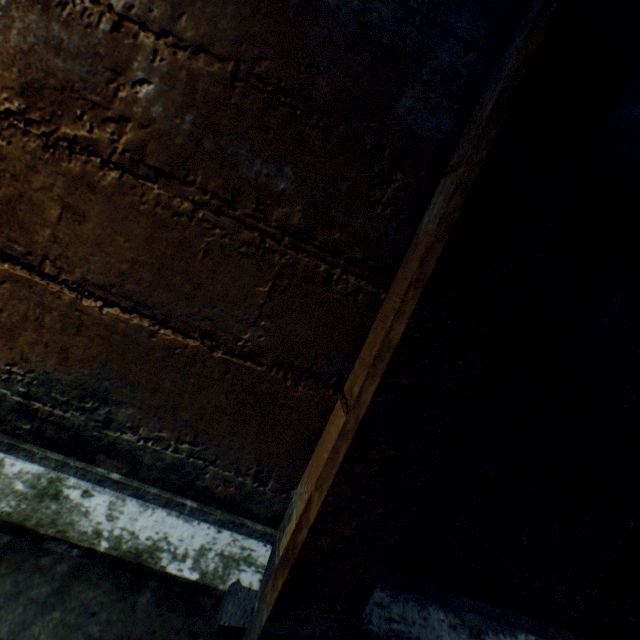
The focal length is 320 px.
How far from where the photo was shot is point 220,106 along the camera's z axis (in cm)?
80

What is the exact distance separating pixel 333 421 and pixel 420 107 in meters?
0.86

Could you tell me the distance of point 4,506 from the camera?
795 mm

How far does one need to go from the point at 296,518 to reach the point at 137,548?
16.8 inches

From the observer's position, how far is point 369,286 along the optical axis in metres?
0.88

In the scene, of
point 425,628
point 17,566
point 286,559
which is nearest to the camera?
point 286,559

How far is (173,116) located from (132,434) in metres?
0.84

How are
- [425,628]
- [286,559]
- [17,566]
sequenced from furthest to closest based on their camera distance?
[425,628] → [17,566] → [286,559]

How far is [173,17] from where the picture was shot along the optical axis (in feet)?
2.51

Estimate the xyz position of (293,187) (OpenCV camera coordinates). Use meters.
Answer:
(-0.07, -0.34, 0.83)

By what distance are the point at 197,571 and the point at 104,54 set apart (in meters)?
1.32

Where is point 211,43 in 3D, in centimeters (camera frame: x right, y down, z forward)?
(-26, -67, 78)

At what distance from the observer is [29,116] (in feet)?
2.52

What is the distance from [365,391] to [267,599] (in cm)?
49

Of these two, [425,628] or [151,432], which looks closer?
[151,432]

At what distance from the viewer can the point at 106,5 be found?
753 mm

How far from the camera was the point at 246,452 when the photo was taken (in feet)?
2.98

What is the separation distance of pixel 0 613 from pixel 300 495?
2.12 ft

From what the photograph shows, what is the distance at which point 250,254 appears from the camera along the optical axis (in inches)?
33.3

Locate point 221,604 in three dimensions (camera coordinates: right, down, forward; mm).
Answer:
(-258, 745, 837)

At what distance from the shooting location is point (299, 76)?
0.80 m
